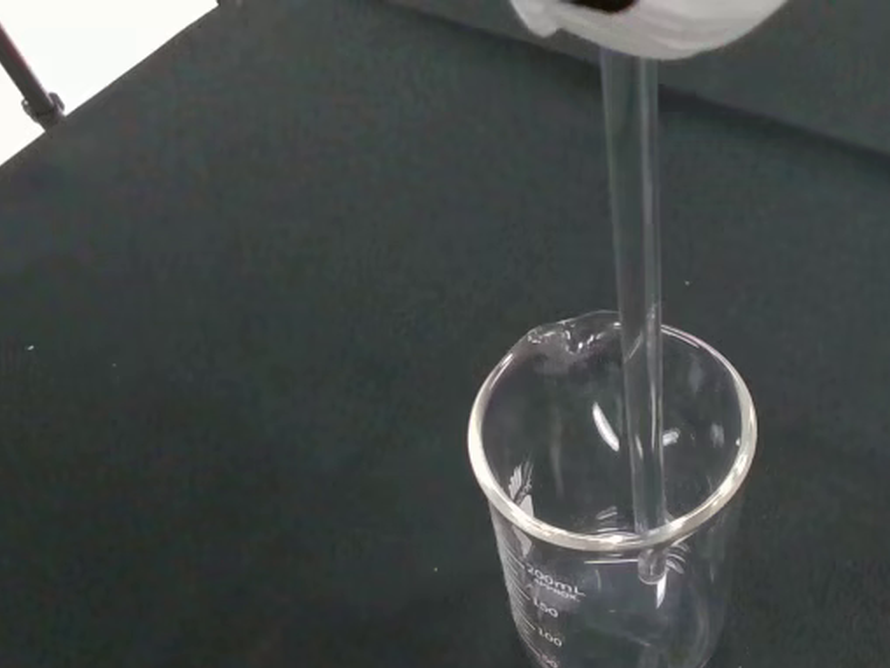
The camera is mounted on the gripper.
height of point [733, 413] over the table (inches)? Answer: Its height is 3.8 inches.
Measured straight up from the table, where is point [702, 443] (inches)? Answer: Its height is 3.1 inches.
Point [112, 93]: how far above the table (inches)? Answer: It's 0.0 inches up.
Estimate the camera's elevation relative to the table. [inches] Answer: It's 12.0 inches up.
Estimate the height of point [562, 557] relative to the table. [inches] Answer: Its height is 3.5 inches.
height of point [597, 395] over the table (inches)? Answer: Its height is 3.0 inches.
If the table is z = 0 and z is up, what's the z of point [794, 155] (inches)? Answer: Its height is 0.0 inches.
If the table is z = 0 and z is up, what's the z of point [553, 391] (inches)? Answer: It's 3.2 inches up.
